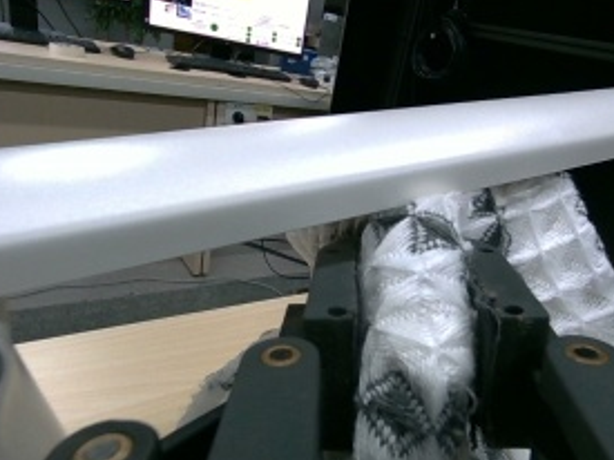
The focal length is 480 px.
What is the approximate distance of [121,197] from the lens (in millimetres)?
75

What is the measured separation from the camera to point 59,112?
1.442 metres

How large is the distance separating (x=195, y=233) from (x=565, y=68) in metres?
1.274

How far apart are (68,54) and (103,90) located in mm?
130

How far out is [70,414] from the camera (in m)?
0.425

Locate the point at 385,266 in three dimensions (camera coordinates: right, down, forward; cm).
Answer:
(1.5, 0.7, 8.8)

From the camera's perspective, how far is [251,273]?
1998mm

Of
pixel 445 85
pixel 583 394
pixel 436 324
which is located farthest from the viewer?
pixel 445 85

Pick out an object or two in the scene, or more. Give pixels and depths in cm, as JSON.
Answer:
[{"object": "white patterned cloth", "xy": [420, 345], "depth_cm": 7.5}]

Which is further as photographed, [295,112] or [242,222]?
[295,112]

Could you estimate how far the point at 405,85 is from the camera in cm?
146.8

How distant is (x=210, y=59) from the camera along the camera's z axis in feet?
6.106

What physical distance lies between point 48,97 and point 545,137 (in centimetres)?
154.8

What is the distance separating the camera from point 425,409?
7.1 centimetres

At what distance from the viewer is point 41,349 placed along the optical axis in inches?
19.44

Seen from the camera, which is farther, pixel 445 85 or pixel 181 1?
pixel 181 1

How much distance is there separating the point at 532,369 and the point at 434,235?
0.029m

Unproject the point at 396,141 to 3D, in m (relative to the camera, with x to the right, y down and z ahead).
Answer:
(0.017, -0.016, 0.088)
